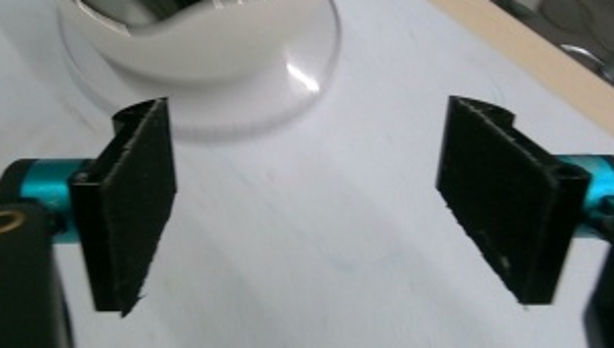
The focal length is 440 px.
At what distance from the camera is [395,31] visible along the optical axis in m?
0.303

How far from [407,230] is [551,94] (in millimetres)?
159

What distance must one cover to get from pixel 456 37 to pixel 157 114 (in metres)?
0.269

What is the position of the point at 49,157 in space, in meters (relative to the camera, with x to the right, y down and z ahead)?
(-0.126, -0.008, 0.207)

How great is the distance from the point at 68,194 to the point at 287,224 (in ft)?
0.488

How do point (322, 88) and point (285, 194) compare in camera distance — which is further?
point (322, 88)

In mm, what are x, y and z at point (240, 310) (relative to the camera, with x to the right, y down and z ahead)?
(-30, 60, 197)

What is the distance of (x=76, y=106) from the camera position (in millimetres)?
223

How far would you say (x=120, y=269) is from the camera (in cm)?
8.0

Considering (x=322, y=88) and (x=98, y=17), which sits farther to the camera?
(x=322, y=88)

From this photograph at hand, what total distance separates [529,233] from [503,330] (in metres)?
0.161

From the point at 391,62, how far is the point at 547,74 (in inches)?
5.05

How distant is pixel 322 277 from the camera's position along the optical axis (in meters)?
0.212

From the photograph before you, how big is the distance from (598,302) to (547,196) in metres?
0.019

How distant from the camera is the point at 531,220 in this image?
0.083m

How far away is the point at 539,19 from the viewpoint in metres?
1.456

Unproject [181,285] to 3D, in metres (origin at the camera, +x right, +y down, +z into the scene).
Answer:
(-0.056, 0.050, 0.195)

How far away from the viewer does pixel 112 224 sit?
7.6 cm

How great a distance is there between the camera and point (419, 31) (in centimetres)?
30.9

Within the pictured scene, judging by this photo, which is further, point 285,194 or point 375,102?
point 375,102

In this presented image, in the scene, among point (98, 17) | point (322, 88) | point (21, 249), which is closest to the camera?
point (21, 249)

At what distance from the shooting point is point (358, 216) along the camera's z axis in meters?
0.232

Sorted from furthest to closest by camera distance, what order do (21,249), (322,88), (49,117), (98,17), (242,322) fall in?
(322,88)
(49,117)
(242,322)
(98,17)
(21,249)
